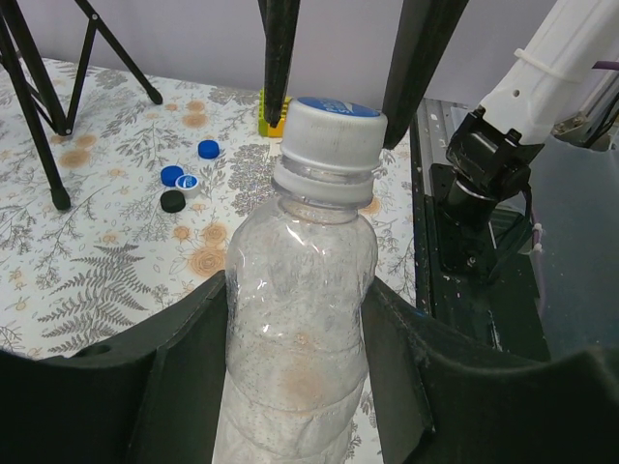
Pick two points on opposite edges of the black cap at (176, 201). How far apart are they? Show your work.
Actual span ≈ 2.9 cm
Opposite edges: (161, 201), (185, 201)
Span in the image = 185 − 161 = 24 px
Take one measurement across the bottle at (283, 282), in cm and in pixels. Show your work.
Actual span ≈ 4.6 cm
Opposite edges: (227, 278), (367, 288)
Span in the image = √((367 − 227)² + (288 − 278)²) = 140 px
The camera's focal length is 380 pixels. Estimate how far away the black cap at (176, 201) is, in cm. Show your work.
Depth = focal length × actual span / span in the image = 380 × 2.9 / 24 = 45.9 cm
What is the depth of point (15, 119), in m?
0.562
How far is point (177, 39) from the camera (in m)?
0.666
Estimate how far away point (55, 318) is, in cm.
36.8
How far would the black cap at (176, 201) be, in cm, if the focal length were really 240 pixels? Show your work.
Depth = focal length × actual span / span in the image = 240 × 2.9 / 24 = 29.0 cm
